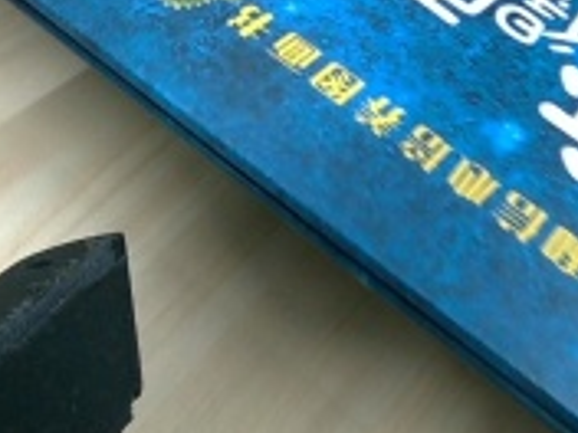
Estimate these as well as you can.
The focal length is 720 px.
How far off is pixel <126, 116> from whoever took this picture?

17.1 centimetres.

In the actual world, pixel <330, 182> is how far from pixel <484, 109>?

3.0 centimetres

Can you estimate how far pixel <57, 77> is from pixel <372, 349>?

~9.6 centimetres

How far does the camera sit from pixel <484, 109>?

Approximately 10.9 centimetres.

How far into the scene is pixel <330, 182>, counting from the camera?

The camera is 9.8 centimetres from pixel <330, 182>.

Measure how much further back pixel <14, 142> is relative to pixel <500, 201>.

That's about 6.8 centimetres.

